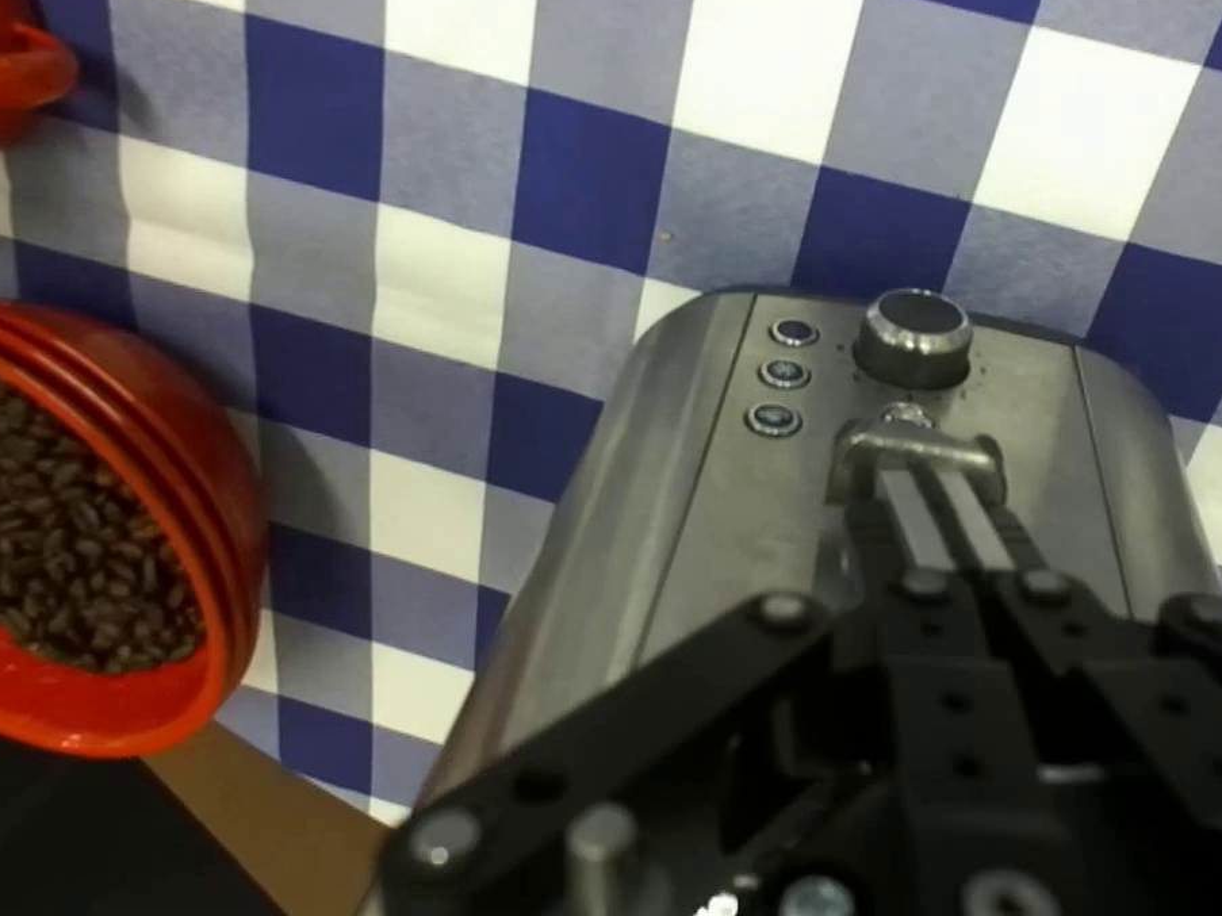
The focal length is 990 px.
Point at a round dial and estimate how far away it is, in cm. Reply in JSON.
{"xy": [914, 341], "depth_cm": 21.9}
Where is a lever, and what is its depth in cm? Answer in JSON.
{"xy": [918, 451], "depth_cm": 18.4}
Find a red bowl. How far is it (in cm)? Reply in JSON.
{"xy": [187, 430], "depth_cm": 28.5}
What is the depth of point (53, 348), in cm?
26.6
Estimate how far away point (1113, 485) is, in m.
0.204
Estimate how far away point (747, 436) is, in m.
0.207
